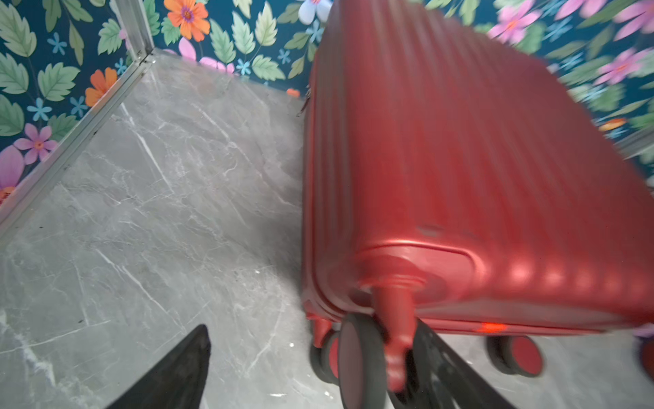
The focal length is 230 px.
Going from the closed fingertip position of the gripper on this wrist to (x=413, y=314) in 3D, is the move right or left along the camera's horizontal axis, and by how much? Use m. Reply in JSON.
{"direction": "right", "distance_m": 0.054}

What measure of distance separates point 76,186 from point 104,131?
104 mm

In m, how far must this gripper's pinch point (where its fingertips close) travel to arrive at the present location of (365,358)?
0.036

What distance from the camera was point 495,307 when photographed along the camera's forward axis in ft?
0.536

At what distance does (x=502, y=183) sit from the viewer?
16.2 cm

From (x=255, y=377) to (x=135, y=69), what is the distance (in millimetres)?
582

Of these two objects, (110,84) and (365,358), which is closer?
(365,358)

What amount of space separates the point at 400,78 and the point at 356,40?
0.056m

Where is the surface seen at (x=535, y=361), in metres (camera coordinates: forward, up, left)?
(0.340, -0.215, -0.330)

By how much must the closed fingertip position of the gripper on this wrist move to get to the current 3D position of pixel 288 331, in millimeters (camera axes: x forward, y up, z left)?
(218, -107, 35)

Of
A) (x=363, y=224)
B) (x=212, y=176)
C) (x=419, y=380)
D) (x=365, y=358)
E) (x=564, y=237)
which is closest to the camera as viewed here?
(x=419, y=380)

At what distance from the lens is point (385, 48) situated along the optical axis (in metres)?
0.207

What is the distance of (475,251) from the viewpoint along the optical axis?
133 millimetres

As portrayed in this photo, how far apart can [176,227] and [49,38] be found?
340mm

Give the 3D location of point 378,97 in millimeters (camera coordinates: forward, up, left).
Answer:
(169, 76, -48)

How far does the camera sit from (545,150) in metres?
0.200

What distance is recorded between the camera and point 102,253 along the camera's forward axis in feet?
0.973

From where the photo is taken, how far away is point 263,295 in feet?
1.063

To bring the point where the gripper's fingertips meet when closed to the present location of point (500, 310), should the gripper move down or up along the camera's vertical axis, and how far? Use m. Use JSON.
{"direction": "down", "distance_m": 0.020}

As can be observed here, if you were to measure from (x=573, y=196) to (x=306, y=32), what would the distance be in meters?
0.492

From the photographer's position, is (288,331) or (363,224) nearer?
(363,224)

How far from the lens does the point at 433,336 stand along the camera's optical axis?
8.1 centimetres

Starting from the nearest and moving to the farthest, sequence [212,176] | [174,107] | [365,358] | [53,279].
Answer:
[365,358] → [53,279] → [212,176] → [174,107]

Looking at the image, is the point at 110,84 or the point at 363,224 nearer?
the point at 363,224

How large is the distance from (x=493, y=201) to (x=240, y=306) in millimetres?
301

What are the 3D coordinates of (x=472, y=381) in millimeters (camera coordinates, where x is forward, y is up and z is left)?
(63, -45, -44)

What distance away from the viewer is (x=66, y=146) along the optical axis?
0.364 metres
